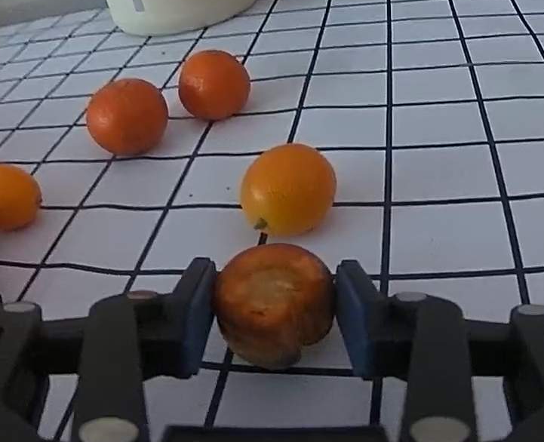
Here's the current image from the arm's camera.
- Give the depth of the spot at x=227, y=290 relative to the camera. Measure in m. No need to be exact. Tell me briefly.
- Along the camera's viewing axis, the spot at x=227, y=290 is 0.13 m out.
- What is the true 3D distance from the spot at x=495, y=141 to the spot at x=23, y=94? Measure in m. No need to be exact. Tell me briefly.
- The spot at x=495, y=141 and the spot at x=23, y=94 sit about 0.33 m from each other.
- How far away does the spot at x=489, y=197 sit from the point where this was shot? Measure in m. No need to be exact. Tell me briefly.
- The camera is separated from the spot at x=489, y=197 by 0.21 m.
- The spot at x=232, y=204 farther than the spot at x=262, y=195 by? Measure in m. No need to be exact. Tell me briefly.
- The depth of the spot at x=232, y=204 exceeds that of the spot at x=262, y=195 by 0.04 m.
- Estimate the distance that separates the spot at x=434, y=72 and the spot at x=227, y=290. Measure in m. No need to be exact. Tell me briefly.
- The straight-line distance between the spot at x=434, y=72 and the spot at x=227, y=290 is 0.22 m.
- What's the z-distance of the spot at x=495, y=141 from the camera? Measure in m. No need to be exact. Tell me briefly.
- Measured from the camera, the spot at x=495, y=141 is 0.24 m away.
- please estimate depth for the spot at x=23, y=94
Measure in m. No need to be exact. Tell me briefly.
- In this image, the depth of the spot at x=23, y=94 is roughly 0.38 m.
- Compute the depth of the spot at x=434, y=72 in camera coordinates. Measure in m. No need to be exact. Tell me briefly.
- Seen from the camera, the spot at x=434, y=72 lies at a depth of 0.30 m.
